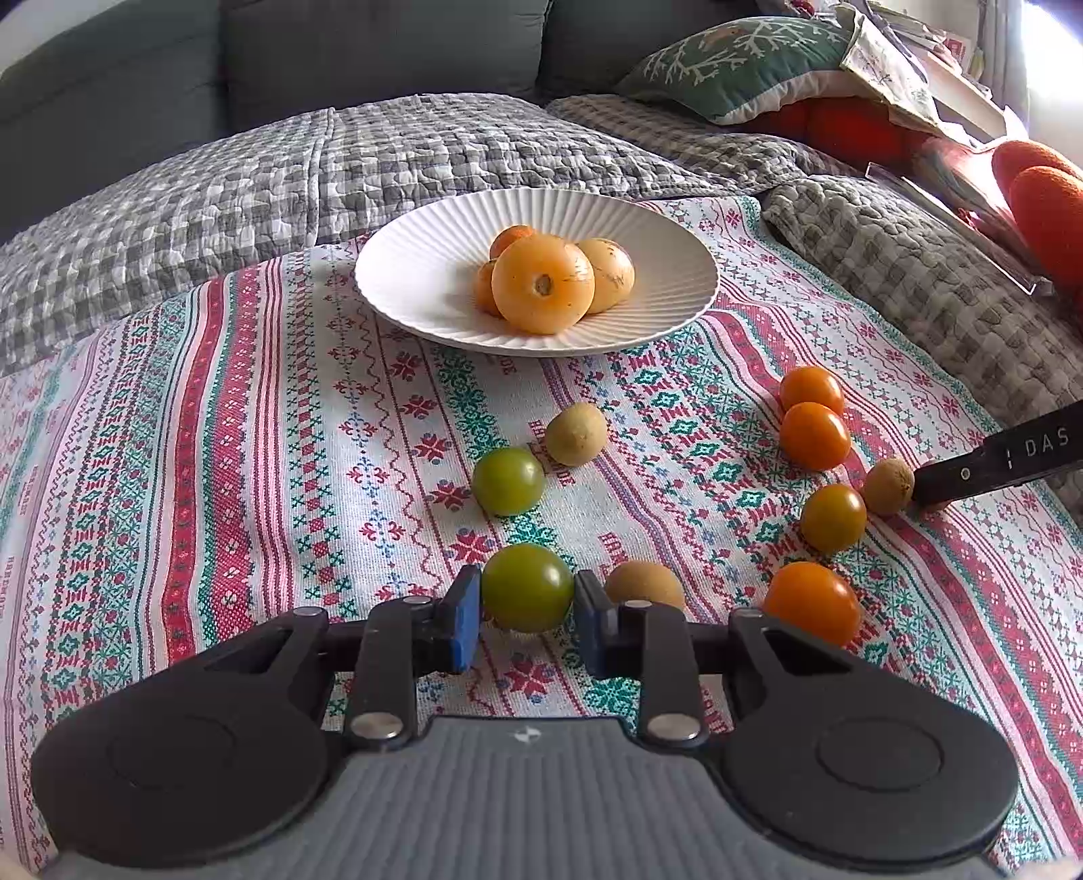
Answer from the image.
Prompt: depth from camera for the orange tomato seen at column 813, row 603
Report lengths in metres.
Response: 0.145 metres

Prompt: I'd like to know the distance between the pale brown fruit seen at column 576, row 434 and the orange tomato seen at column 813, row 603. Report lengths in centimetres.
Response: 11.4 centimetres

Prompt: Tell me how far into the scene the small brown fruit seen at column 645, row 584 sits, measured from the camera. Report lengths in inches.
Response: 6.2 inches

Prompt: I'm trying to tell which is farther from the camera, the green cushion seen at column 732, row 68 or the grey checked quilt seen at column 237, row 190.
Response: The green cushion

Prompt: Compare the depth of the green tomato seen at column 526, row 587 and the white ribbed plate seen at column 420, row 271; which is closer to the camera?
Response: The green tomato

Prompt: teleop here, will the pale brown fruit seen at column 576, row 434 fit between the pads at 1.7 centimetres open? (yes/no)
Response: No

